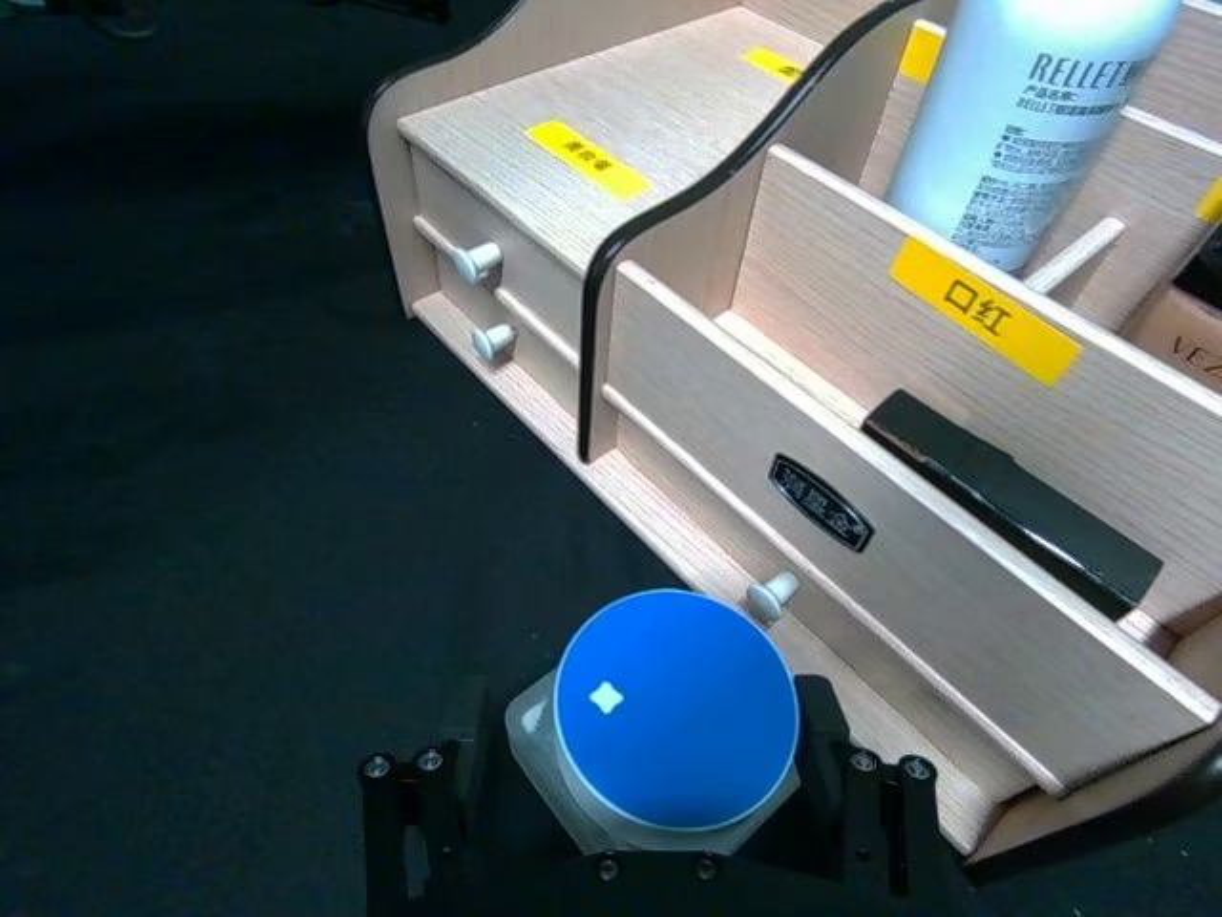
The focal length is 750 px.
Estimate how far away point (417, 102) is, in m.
0.254
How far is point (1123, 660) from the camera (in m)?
0.137
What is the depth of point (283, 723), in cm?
21.1
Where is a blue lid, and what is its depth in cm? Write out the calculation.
Location: (676, 698)
Endpoints: (556, 710), (797, 710)
Apparent span = 797 - 556 = 241 px
Actual span: about 5.2 cm
Distance = focal length * actual span / apparent span = 750 * 5.2 / 241 = 16.2 cm
